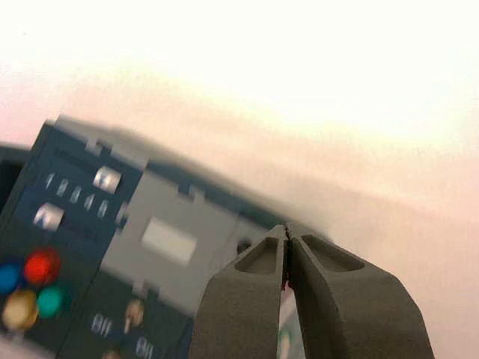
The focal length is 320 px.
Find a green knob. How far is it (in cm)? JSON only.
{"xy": [52, 295], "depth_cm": 29.7}
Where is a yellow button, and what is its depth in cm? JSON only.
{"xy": [19, 310], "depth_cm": 29.7}
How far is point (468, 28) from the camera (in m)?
0.391
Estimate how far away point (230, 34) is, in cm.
40.2
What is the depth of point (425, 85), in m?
0.391
